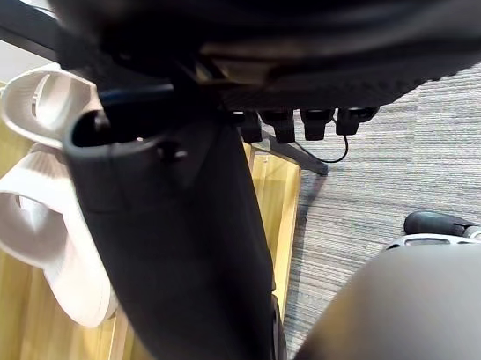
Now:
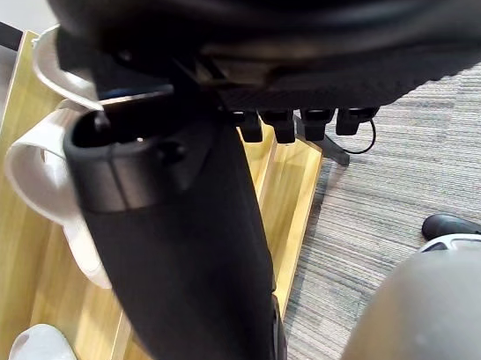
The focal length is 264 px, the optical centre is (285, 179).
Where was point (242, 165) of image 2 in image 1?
on the gripper
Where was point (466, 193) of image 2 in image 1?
[440, 188]
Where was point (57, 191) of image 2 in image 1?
[35, 235]
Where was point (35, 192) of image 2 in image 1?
[12, 238]
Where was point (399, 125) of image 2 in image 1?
[369, 131]
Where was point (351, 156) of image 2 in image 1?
[329, 165]
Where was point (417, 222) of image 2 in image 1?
[398, 221]
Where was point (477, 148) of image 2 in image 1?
[443, 145]
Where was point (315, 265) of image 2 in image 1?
[307, 276]
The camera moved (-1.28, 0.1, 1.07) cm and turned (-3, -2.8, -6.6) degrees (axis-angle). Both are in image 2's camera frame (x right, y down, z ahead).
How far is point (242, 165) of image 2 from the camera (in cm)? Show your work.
Same point in image 1: it moves with the camera, so can't triangulate
Depth by eye: about 6.8 cm
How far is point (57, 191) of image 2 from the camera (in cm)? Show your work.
Same point in image 1: (35, 235)
Lens distortion: small
Without the rotation = (35, 235) rotated by (3, 2.8, 6.6) degrees = (56, 192)
Shift in x = 56 - 57 = -1 px, too small to triangulate
Depth by eye: about 27.0 cm
